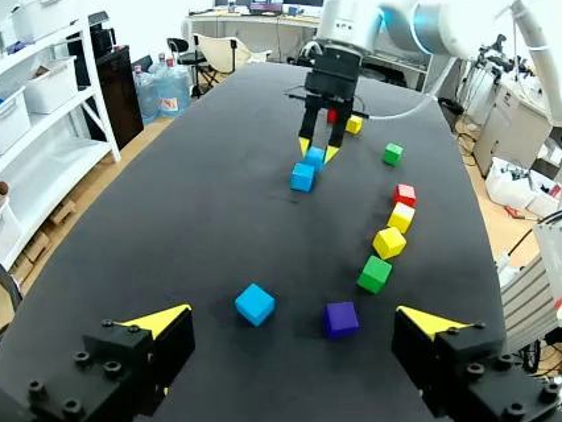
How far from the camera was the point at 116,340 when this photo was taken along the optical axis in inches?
2.55

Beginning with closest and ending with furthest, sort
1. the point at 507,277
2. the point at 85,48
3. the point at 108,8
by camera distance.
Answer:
the point at 507,277
the point at 85,48
the point at 108,8

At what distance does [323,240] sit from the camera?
381 millimetres

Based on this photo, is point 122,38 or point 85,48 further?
point 122,38

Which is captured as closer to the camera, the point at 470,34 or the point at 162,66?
the point at 470,34

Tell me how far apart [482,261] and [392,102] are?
562 mm

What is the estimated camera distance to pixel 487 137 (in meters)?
1.76

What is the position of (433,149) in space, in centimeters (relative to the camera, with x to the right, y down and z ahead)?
(35.8, -14.5, 57.3)

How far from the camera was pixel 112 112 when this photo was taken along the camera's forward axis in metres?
1.58

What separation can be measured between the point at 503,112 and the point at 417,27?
6.511ft

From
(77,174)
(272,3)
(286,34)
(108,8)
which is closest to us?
(77,174)

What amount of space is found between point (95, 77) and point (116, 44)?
87.1cm

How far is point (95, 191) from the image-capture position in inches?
58.59

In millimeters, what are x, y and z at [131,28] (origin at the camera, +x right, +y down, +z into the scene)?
(-1353, -1612, 1806)

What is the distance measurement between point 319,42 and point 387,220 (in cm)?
30.4

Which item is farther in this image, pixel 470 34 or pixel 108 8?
pixel 108 8

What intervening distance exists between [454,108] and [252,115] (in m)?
2.38

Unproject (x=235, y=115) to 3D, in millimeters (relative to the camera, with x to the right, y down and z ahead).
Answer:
(-107, -222, 614)

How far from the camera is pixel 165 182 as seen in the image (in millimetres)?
447

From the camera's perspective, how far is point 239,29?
2848 mm

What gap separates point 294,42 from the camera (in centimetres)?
276.9

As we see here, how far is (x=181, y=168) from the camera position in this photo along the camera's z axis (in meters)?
0.47

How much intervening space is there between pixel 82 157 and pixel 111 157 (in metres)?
0.28
